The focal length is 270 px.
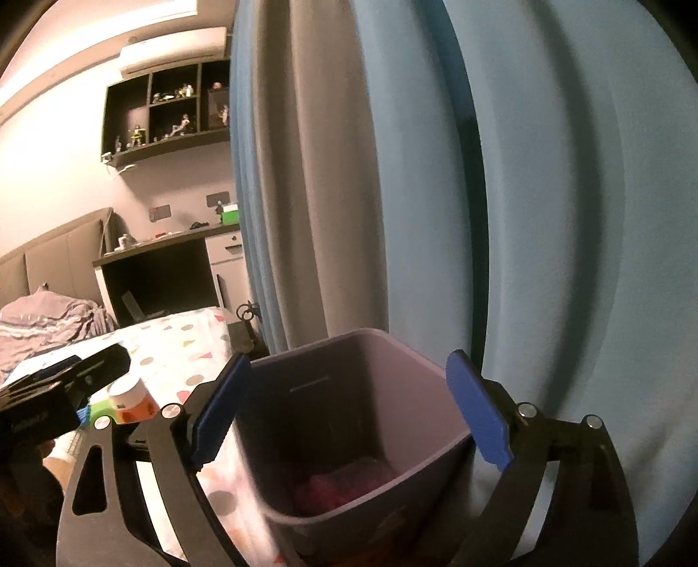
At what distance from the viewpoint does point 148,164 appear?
4.610ft

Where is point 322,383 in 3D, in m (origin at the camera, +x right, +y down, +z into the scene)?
(-0.039, 0.148, 0.390)

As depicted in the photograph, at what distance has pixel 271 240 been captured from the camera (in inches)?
18.71

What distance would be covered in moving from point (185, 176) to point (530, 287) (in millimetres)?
2080

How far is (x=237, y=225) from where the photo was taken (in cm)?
134.7

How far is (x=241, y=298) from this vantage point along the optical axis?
4.733 ft

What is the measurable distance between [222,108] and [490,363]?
199.1cm

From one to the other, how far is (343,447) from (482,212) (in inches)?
17.46

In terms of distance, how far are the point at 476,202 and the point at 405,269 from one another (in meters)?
0.117

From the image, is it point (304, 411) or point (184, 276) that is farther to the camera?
point (184, 276)

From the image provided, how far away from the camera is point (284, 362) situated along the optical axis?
35.6 cm

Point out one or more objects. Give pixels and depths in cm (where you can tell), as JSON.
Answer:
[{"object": "pink bag", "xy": [345, 482]}, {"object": "grey padded headboard", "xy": [57, 257]}, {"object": "grey bin", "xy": [419, 371], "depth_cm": 31.6}]

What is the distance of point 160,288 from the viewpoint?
56.42 inches

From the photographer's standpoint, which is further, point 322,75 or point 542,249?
point 322,75

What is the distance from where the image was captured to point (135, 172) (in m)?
1.371

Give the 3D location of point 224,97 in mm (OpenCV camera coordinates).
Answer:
(-832, -1262, 1346)

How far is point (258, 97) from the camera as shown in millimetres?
381

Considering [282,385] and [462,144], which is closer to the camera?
[462,144]
